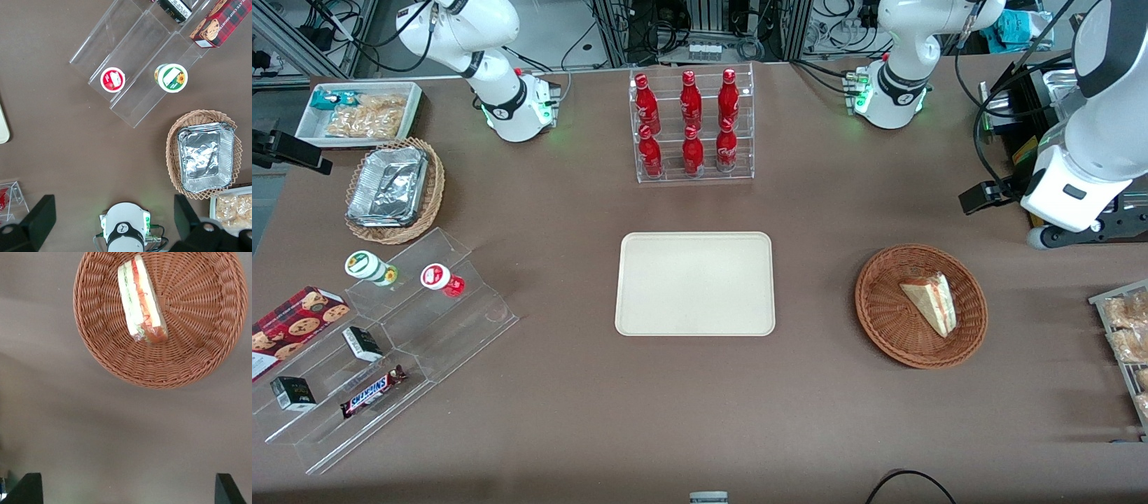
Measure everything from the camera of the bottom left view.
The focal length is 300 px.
For the TCP to reach the basket at column 208, row 297, what translation is needed in the TCP frame?
1. 11.1 centimeters to the right, 14.3 centimeters down and 38.1 centimeters forward
2. 11.1 centimeters to the right, 14.3 centimeters up and 38.1 centimeters forward
3. 11.1 centimeters to the left, 14.3 centimeters down and 38.1 centimeters forward
4. 11.1 centimeters to the left, 14.3 centimeters up and 38.1 centimeters forward
Answer: 2. 11.1 centimeters to the right, 14.3 centimeters up and 38.1 centimeters forward
In this image, how far are the gripper's fingertips from the sandwich at column 142, row 303?
1. 51.5 centimeters
2. 33.4 centimeters
3. 79.2 centimeters
4. 21.7 centimeters
Answer: 2. 33.4 centimeters
